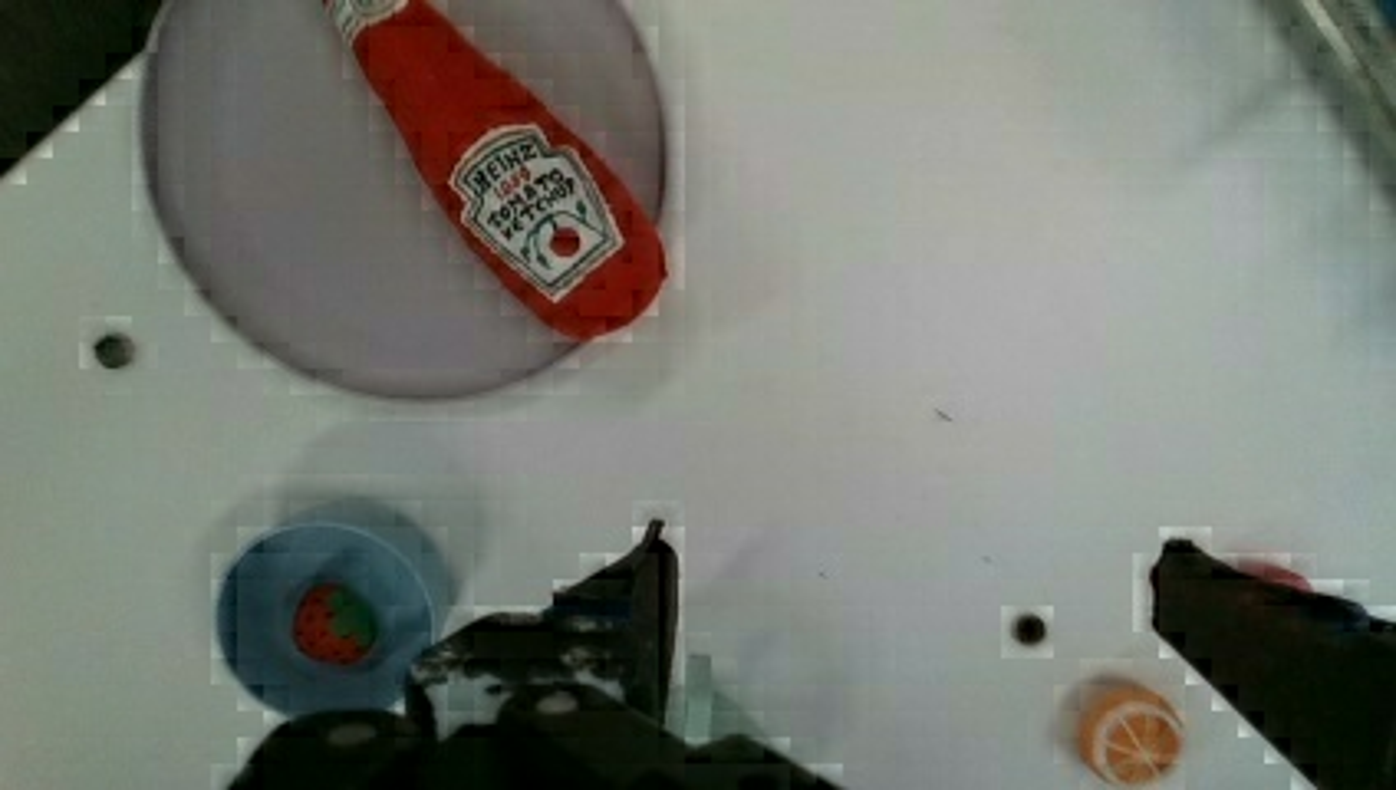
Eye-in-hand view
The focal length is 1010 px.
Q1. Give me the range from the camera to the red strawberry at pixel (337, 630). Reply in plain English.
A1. In camera coordinates, the red strawberry at pixel (337, 630) has a depth of 49.6 cm.

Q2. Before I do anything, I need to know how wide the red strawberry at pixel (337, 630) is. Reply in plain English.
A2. Side to side, the width of the red strawberry at pixel (337, 630) is about 4.0 cm.

